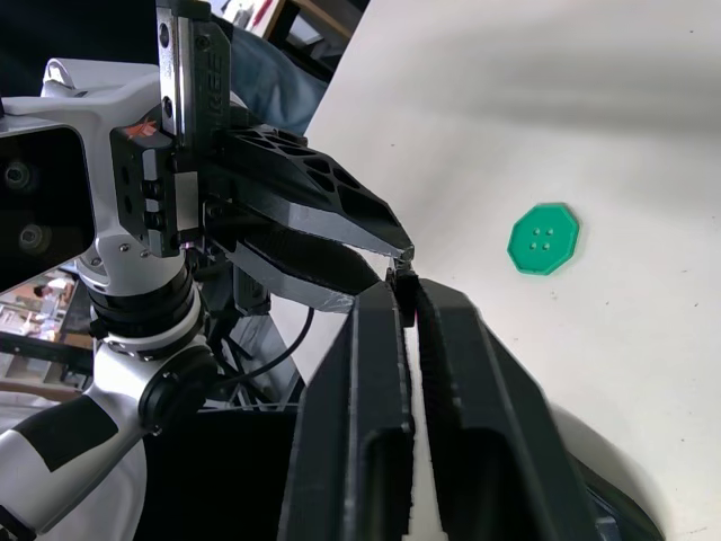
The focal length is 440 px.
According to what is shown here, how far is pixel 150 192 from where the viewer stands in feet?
0.44

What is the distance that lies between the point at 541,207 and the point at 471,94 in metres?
0.15

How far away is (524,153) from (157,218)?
251 mm

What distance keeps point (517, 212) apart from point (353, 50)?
0.43 metres

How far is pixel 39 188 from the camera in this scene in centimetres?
12.7

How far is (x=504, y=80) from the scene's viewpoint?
13.37 inches

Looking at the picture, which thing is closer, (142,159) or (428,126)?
(142,159)

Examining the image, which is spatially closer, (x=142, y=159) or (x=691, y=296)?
(x=142, y=159)

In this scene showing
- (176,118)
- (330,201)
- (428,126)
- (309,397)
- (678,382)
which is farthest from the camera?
(428,126)

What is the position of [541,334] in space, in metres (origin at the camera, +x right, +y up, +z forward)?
(0.108, -0.038, 0.250)

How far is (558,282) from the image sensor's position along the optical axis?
252 millimetres

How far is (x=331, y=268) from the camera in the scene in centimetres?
13.0

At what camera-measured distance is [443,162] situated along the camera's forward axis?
36.6cm

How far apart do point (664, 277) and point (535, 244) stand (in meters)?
0.07

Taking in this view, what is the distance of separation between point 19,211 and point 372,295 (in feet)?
0.36

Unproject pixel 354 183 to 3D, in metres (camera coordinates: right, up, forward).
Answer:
(0.000, 0.023, 0.121)

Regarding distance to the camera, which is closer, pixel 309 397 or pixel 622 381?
pixel 309 397

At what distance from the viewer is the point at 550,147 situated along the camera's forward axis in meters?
0.28

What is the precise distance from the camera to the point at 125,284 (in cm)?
22.7

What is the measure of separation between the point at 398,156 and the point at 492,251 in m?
0.17

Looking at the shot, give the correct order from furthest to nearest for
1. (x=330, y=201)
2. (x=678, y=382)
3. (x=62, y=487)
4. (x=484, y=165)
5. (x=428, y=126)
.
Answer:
1. (x=428, y=126)
2. (x=484, y=165)
3. (x=62, y=487)
4. (x=678, y=382)
5. (x=330, y=201)

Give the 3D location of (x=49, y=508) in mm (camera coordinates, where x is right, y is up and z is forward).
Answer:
(-186, -147, 262)

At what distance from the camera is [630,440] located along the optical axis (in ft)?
0.65
